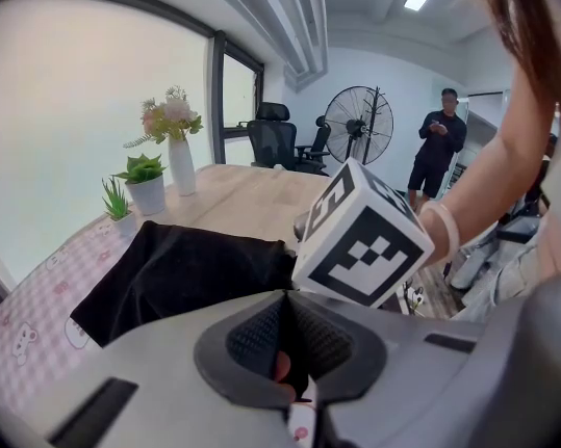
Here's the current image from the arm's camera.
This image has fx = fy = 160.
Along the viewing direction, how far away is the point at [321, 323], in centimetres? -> 7.1
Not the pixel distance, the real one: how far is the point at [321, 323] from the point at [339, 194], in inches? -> 2.9
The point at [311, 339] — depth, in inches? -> 3.1
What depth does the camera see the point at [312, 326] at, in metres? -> 0.078
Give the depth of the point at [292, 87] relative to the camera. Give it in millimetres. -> 2137
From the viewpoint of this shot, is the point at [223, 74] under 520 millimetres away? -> No
